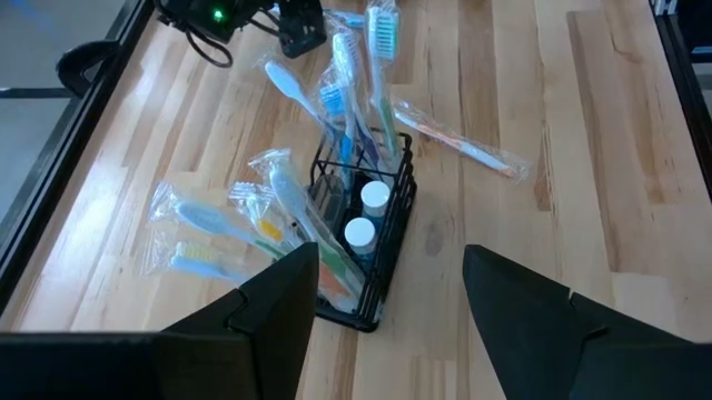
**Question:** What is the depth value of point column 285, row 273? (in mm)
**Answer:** 83

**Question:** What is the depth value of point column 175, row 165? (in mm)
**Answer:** 454

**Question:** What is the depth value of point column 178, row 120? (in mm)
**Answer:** 486

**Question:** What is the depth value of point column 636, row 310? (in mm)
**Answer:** 303

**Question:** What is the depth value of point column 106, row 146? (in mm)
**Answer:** 488

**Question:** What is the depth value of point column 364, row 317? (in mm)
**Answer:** 271

